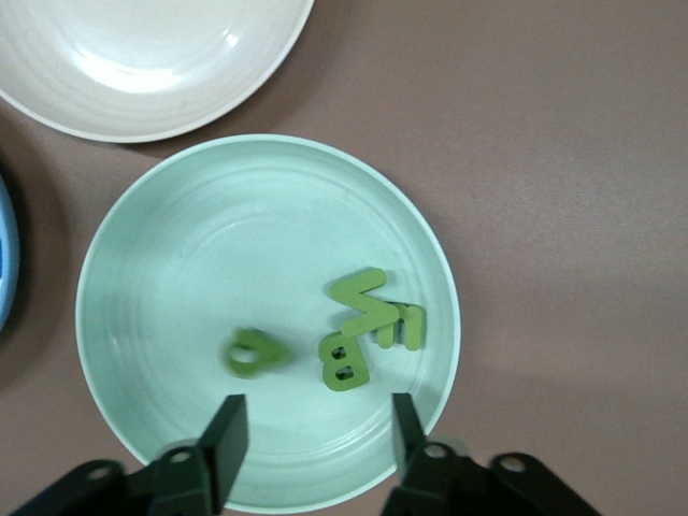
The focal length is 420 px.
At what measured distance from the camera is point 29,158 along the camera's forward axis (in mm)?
238

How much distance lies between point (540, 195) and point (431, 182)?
0.193ft

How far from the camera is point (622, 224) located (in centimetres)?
22.2

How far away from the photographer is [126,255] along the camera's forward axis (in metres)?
0.223

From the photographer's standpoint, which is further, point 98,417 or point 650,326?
point 98,417

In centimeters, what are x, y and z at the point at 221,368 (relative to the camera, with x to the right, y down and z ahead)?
(-7.2, 6.3, 24.0)

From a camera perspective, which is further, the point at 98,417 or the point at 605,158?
the point at 98,417

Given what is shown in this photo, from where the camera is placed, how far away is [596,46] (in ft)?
0.701

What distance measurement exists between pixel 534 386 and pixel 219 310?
0.184 m

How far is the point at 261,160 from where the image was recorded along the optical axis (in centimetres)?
21.3

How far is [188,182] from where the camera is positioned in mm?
215

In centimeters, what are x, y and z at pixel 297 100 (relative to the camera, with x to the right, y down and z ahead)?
(-2.7, -8.7, 22.6)

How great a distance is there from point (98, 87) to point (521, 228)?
244 mm

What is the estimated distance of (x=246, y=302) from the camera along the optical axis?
236 millimetres

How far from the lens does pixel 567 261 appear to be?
0.743 feet

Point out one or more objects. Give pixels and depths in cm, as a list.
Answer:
- green plate [216, 215]: 22.9 cm

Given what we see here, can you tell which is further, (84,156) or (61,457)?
(61,457)

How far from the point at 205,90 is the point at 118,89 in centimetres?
5.1
